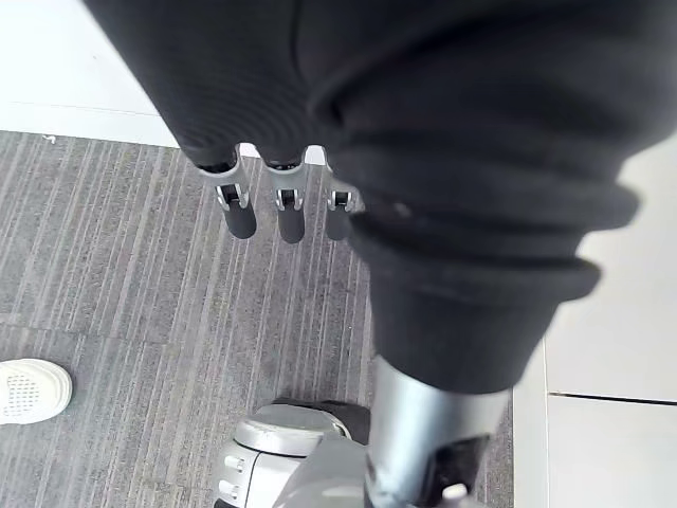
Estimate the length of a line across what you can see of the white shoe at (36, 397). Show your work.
Real size ~ 10.6 cm
Opposite edges: (36, 359), (36, 422)
Apparent size = 422 - 359 = 63 px
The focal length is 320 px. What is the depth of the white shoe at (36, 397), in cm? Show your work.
Depth = focal length * real size / apparent size = 320 * 10.6 / 63 = 53.8 cm
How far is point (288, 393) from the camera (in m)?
0.566
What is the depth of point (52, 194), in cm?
63.3
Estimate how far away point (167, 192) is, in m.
0.648
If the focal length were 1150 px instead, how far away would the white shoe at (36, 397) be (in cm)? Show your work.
Depth = focal length * real size / apparent size = 1150 * 10.6 / 63 = 193.5 cm
